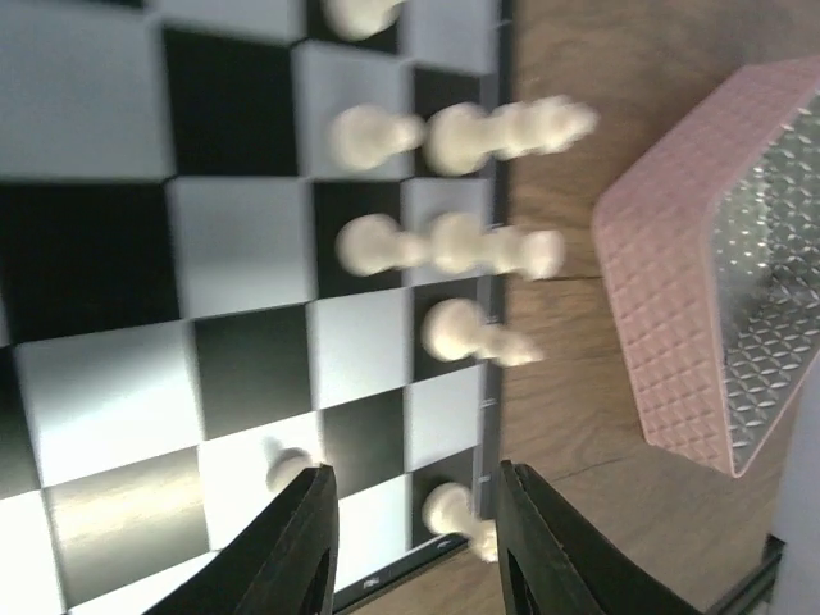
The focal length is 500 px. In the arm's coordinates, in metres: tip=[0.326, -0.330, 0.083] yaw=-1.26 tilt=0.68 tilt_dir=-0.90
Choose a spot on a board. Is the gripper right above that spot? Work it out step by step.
Board: pixel (188, 336)
Spot straight below the gripper: (298, 406)
Offset right in the picture ≈ -0.027 m
Offset up in the picture ≈ 0.025 m
Picture right, in the arm's axes = (cos(yaw), sin(yaw)) = (cos(-1.26), sin(-1.26)) = (0.306, -0.952)
Picture up, in the arm's axes = (-sin(yaw), cos(yaw)) = (0.952, 0.306)
Move = offset right × picture right + offset up × picture up = -0.027 × (0.306, -0.952) + 0.025 × (0.952, 0.306) = (0.016, 0.033) m
Target = tip + move = (0.326, -0.330) + (0.016, 0.033) = (0.342, -0.297) m
Length of the move = √(0.016² + 0.033²) = 0.037 m
Lined up (within 0.02 m)? 0.037 ≥ 0.02, so no
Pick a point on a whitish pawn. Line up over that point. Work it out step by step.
Whitish pawn: pixel (356, 19)
Spot straight below the gripper: (298, 406)
Offset right in the picture ≈ 0.021 m
Offset up in the picture ≈ 0.100 m
Picture right, in the arm's axes = (cos(yaw), sin(yaw)) = (cos(-1.26), sin(-1.26)) = (0.306, -0.952)
Picture up, in the arm's axes = (-sin(yaw), cos(yaw)) = (0.952, 0.306)
Move = offset right × picture right + offset up × picture up = 0.021 × (0.306, -0.952) + 0.100 × (0.952, 0.306) = (0.102, 0.011) m
Target = tip + move = (0.326, -0.330) + (0.102, 0.011) = (0.428, -0.319) m
Length of the move = √(0.102² + 0.011²) = 0.103 m
Lined up before the move (within 0.02 m)? 0.103 ≥ 0.02, so no
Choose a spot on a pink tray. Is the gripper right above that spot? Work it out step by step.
Pink tray: pixel (707, 229)
Spot straight below the gripper: (298, 406)
Offset right in the picture ≈ 0.156 m
Offset up in the picture ≈ 0.043 m
Picture right, in the arm's axes = (cos(yaw), sin(yaw)) = (cos(-1.26), sin(-1.26)) = (0.306, -0.952)
Picture up, in the arm's axes = (-sin(yaw), cos(yaw)) = (0.952, 0.306)
Move = offset right × picture right + offset up × picture up = 0.156 × (0.306, -0.952) + 0.043 × (0.952, 0.306) = (0.089, -0.135) m
Target = tip + move = (0.326, -0.330) + (0.089, -0.135) = (0.415, -0.465) m
Length of the move = √(0.089² + (-0.135)²) = 0.162 m
Lined up (within 0.02 m)? 0.162 ≥ 0.02, so no
